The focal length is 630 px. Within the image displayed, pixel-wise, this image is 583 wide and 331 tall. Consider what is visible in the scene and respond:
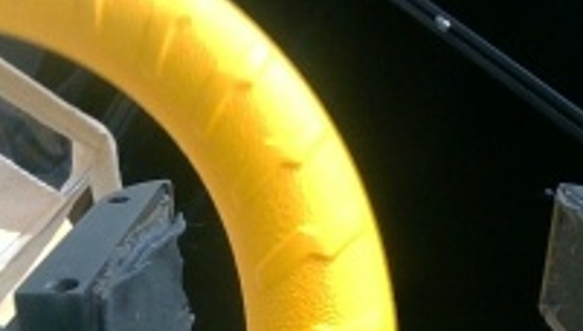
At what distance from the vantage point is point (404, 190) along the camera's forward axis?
1.168 meters

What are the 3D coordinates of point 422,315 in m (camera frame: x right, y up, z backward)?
(0.239, -0.273, -1.118)

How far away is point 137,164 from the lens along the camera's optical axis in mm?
1504

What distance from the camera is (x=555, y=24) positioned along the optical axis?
106.3cm

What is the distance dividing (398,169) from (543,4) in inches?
14.71

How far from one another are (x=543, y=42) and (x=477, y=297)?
0.448 metres

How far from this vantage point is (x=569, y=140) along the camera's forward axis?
3.305 feet

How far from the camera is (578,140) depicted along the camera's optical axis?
1.001m

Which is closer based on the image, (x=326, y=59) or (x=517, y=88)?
(x=517, y=88)

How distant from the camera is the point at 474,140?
110.3cm

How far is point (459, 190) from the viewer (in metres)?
1.108

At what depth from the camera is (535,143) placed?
3.411 ft

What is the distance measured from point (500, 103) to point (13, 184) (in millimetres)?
963

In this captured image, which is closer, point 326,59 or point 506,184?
point 506,184

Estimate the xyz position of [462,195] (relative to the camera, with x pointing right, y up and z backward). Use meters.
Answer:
(0.303, -0.054, -1.102)

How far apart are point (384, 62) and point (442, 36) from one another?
0.122m

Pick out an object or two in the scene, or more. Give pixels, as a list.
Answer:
- ribbed yellow ring (291,239)
